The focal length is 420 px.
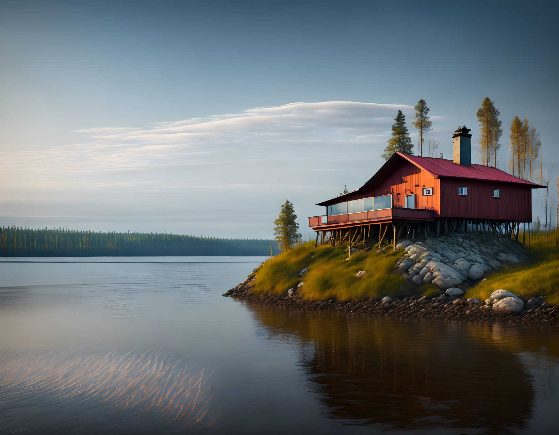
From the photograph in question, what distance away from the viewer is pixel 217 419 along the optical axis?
11.8 meters

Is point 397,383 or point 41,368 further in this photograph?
point 41,368

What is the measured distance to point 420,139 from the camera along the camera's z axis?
6712 centimetres

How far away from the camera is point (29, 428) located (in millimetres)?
11117

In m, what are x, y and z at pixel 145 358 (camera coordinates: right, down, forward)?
(-6.06, 6.35, 19.03)

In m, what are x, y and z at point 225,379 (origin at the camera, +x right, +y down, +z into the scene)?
(-1.99, 5.99, 15.62)

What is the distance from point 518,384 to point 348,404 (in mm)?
6294

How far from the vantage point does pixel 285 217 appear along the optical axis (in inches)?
2879

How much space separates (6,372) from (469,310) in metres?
25.6

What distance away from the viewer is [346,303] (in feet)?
110

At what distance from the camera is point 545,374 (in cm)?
1538

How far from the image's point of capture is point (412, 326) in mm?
25672

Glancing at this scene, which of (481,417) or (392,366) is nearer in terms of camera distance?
(481,417)

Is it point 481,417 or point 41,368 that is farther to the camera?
point 41,368

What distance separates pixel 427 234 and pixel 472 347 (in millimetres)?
20433

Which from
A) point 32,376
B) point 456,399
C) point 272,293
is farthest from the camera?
point 272,293

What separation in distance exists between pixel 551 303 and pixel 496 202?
17.9 metres

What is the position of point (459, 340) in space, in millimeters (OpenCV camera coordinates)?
(9138, 6216, 21406)

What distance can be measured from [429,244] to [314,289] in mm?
10711

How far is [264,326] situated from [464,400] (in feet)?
52.4

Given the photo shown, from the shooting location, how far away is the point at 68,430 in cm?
1097

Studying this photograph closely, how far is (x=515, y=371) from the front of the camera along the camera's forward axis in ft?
51.9

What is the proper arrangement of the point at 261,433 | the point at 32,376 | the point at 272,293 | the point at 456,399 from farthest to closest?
1. the point at 272,293
2. the point at 32,376
3. the point at 456,399
4. the point at 261,433
